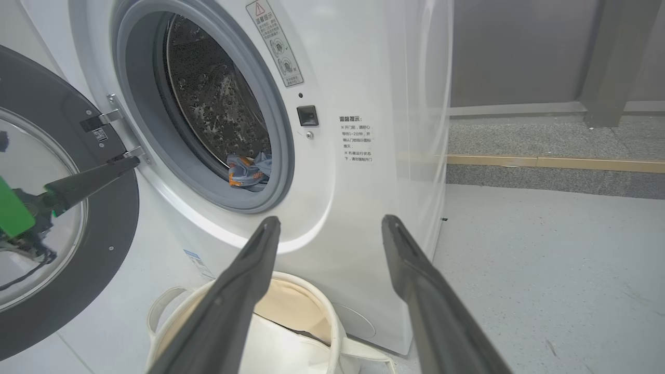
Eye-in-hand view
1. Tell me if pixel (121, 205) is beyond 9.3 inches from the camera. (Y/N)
Y.
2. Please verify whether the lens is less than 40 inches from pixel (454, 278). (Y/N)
Y.
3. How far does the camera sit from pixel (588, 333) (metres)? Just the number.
0.45
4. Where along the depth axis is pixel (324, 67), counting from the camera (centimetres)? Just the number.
23
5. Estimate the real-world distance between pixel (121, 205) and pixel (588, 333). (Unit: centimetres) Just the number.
92
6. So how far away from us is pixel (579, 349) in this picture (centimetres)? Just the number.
44
